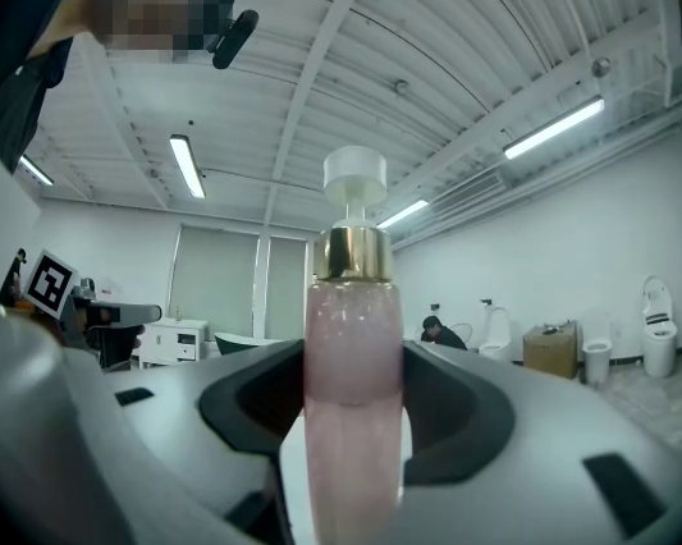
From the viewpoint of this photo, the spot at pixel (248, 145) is 1.87 m away.
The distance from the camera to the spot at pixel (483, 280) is 2.93 m.
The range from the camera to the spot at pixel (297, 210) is 3.57 m.
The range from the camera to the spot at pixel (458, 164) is 2.10 m.
